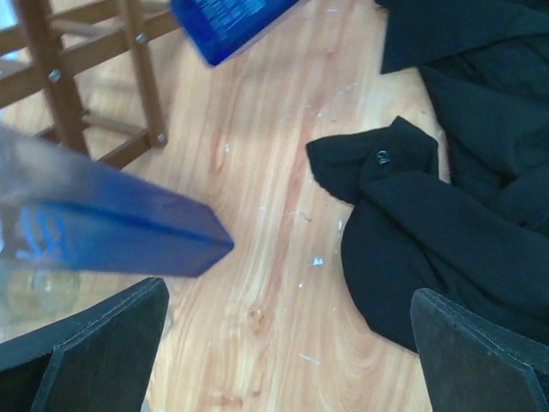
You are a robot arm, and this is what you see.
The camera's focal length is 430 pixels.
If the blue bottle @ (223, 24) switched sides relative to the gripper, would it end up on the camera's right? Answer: Yes.
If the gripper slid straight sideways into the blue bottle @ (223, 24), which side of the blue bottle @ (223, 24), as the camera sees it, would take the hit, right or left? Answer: Right.
